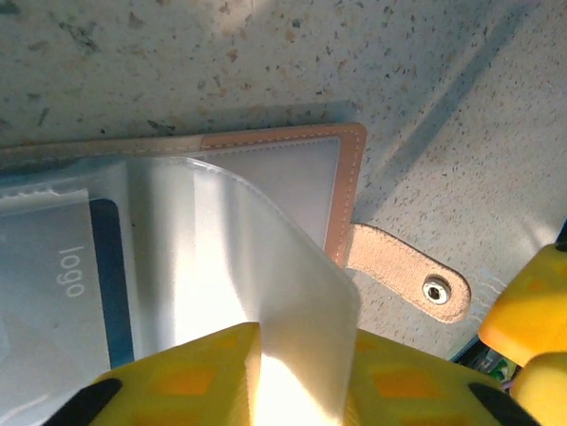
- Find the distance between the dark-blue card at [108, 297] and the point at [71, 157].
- around 31 mm
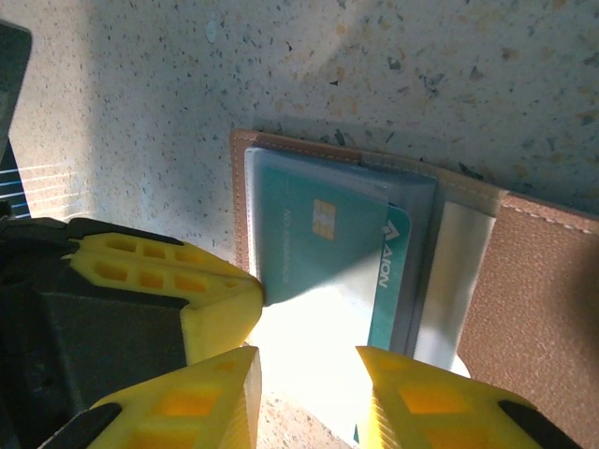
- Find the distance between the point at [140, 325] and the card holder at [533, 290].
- around 98 mm
